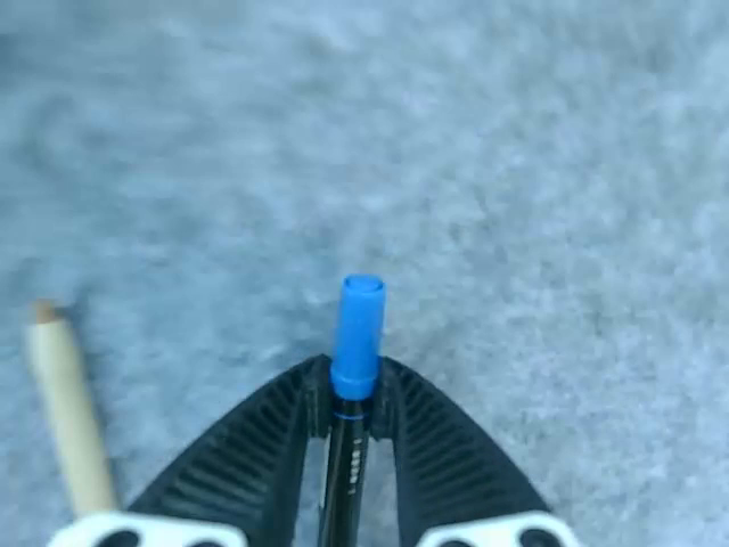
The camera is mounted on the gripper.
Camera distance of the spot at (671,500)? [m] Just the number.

0.136

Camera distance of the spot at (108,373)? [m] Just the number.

0.142

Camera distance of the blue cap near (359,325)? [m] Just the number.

0.112

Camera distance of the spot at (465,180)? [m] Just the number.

0.115

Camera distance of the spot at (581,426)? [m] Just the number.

0.132

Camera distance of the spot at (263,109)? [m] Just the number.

0.114

